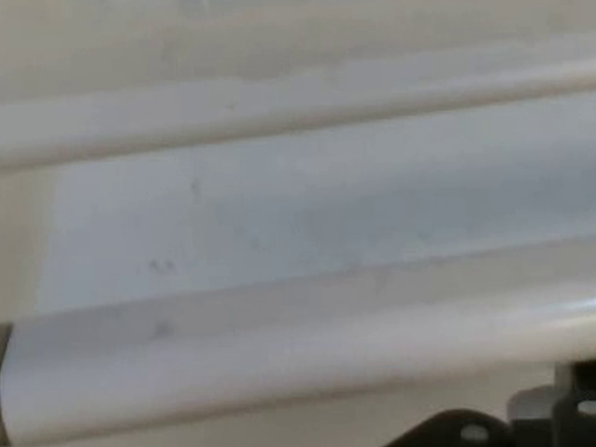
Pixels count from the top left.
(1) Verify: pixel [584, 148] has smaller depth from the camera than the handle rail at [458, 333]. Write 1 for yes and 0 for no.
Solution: 0
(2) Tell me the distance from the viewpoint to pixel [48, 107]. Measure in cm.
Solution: 16.2
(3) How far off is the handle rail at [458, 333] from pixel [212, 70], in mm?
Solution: 59
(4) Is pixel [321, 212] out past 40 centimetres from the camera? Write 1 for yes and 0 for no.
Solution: 0
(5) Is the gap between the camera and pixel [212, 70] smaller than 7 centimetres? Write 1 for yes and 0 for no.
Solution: 0
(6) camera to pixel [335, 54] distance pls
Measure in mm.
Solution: 161
